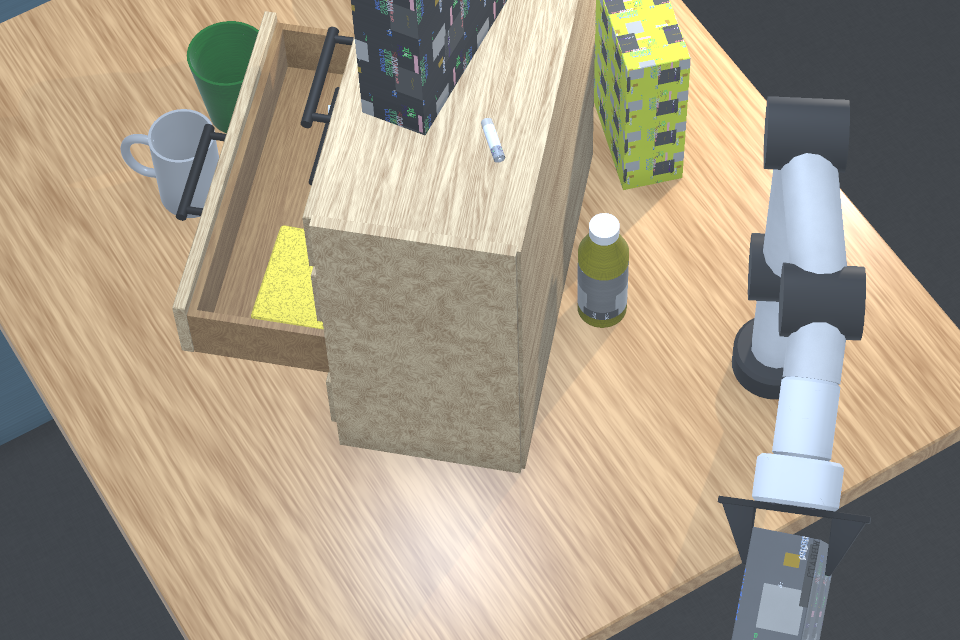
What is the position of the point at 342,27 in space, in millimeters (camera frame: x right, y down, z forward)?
(-153, -325, 2862)

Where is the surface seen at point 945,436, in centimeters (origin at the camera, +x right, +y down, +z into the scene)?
(46.3, 11.6, 256.0)

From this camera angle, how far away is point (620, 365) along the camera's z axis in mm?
2613

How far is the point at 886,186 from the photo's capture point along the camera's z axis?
3.873 meters

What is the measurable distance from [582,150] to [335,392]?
1.240 feet

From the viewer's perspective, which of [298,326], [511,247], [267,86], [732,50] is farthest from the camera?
[732,50]

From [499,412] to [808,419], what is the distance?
0.356m

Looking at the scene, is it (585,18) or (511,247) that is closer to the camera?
(511,247)

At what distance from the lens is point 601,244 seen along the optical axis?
8.303 feet

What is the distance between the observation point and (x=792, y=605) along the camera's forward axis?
2.091m

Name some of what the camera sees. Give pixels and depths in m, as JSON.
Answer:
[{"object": "mug", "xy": [175, 156], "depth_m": 2.737}, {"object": "bottle", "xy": [602, 273], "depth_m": 2.554}]

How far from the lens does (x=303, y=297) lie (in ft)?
8.184

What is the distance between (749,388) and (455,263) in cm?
45.4

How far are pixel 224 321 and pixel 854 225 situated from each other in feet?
2.263

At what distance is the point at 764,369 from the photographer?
2.565 m

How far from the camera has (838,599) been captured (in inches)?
137.79

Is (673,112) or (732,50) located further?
(732,50)

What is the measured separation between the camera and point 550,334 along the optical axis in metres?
2.598
